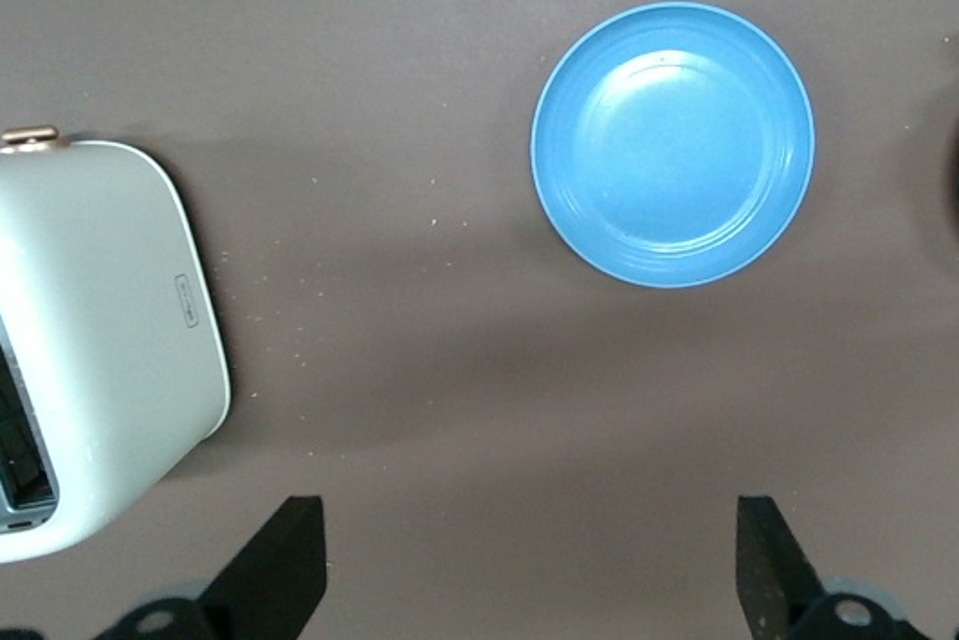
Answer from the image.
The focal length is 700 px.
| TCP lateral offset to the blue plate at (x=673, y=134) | 7.8 cm to the right. |
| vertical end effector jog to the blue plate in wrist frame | 11.2 cm up. |
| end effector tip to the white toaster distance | 34.4 cm. |
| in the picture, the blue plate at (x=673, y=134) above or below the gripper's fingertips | Above. |
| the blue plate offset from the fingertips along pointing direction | 34.8 cm. |
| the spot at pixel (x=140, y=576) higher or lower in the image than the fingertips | Lower. |
